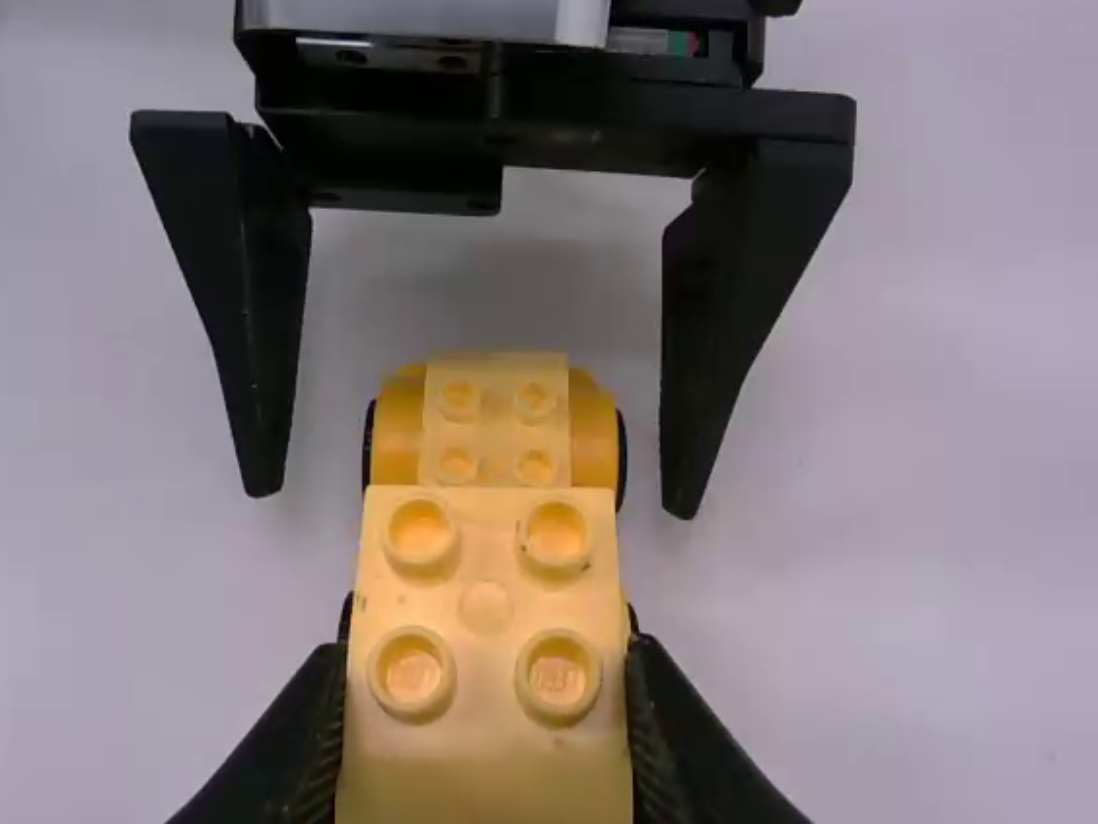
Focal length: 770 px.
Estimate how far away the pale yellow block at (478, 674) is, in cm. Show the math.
Physical size ≈ 3.1 cm
Edges: (349, 674), (622, 674)
Apparent size = 622 − 349 = 273 px
Depth = focal length × physical size ÷ apparent size = 770 × 3.1 ÷ 273 = 8.7 cm
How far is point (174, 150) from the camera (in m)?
0.14
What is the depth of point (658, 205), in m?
0.25
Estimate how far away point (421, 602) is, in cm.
9.0
